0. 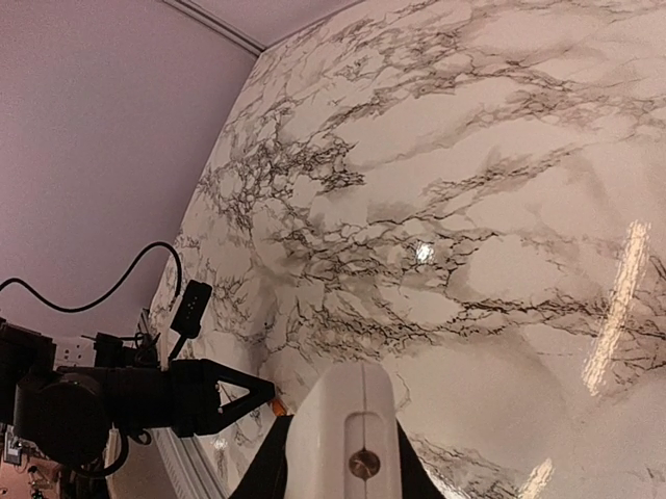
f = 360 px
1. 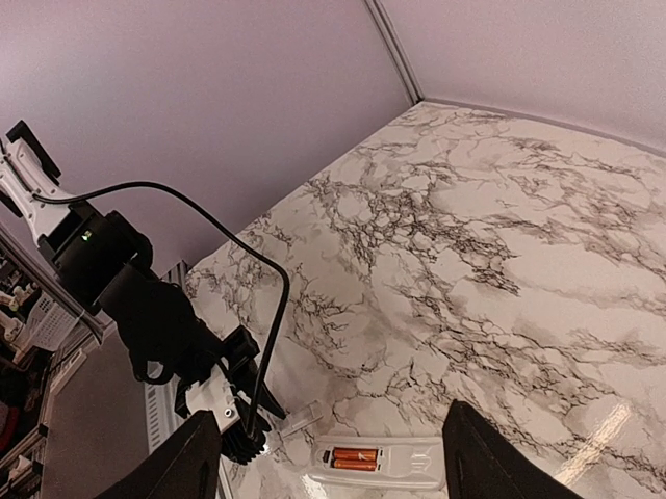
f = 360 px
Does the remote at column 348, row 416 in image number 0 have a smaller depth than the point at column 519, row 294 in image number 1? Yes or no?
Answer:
Yes.
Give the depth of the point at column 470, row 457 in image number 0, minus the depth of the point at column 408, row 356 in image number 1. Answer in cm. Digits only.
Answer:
-18.0
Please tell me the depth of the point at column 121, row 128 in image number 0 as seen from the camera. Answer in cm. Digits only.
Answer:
69.4
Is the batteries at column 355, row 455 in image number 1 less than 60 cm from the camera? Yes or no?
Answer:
Yes.
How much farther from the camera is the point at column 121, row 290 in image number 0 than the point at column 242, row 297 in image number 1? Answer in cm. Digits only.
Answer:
18.4
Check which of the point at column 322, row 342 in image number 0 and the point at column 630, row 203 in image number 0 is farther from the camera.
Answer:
point at column 322, row 342 in image number 0
